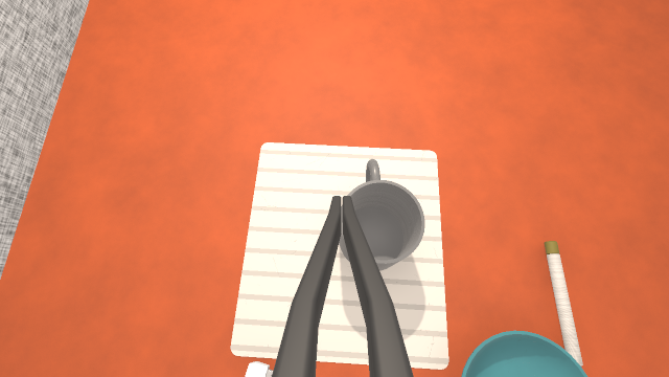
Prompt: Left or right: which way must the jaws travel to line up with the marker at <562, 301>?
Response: Right

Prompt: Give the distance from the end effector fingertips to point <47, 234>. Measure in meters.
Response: 0.393m

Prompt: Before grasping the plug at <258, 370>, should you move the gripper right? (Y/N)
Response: N

